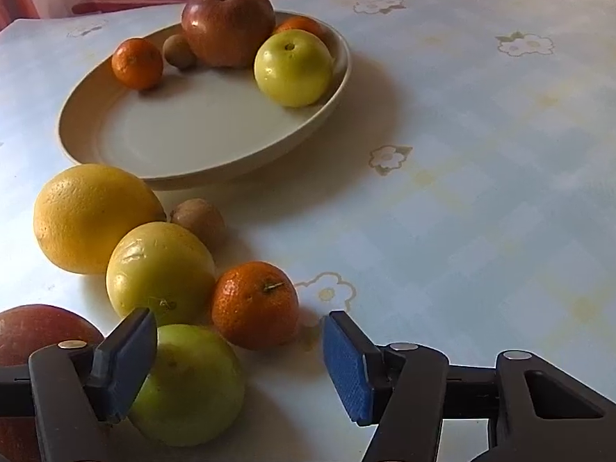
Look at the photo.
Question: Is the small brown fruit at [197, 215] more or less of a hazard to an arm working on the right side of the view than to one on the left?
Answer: less

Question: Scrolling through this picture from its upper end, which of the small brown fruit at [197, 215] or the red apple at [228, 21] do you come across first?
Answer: the red apple

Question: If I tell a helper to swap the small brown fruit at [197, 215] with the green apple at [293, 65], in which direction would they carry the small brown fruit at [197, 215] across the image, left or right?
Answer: right

